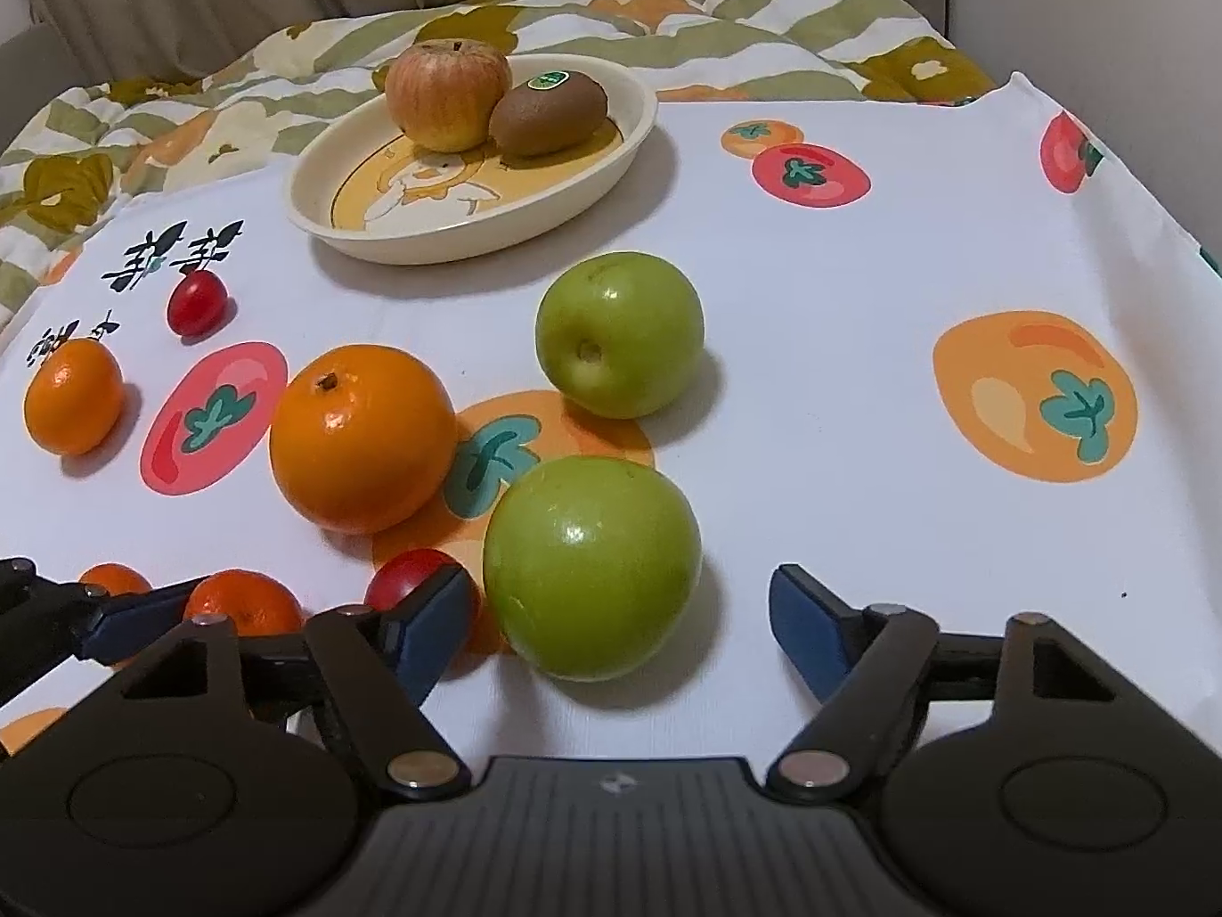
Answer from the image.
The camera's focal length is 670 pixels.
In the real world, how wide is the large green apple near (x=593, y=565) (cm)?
5.0 centimeters.
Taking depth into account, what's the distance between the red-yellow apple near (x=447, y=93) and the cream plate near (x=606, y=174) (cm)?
10.8 centimeters.
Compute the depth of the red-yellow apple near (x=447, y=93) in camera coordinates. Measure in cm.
30.6 centimeters.
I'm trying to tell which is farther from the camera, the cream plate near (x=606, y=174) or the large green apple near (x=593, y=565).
The cream plate.
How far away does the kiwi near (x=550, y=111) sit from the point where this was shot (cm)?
30.7 centimeters.
